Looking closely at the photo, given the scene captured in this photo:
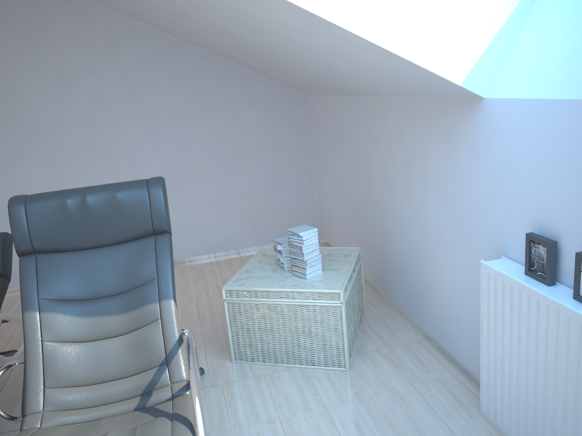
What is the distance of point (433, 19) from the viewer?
212cm

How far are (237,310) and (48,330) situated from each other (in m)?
1.09

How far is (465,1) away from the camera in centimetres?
214

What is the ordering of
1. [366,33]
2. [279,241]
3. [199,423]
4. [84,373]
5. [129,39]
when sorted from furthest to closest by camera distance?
[129,39] → [279,241] → [84,373] → [366,33] → [199,423]

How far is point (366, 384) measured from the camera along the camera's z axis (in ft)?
9.17

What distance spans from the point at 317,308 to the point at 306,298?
9 cm

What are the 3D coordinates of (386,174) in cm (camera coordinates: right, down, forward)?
(65, -30, 345)

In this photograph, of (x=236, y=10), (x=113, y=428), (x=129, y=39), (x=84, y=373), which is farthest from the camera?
(x=129, y=39)

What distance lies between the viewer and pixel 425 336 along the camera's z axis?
3226 millimetres

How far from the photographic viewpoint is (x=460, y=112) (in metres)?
2.46

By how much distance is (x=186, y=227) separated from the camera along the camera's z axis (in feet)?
16.4

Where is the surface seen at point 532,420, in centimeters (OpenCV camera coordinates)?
(100, 84, 209)

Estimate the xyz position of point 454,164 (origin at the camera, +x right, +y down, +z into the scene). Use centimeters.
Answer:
(84, -28, 259)

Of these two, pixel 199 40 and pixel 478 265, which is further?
pixel 199 40

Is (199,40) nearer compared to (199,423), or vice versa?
(199,423)

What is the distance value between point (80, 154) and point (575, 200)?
161 inches

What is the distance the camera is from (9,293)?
186 inches

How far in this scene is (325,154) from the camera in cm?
475

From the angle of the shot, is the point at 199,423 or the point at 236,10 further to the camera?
the point at 236,10

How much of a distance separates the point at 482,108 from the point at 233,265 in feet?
10.1

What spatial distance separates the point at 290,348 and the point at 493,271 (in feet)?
4.34

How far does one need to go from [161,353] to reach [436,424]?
4.45 feet

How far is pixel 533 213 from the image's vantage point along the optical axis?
207 cm
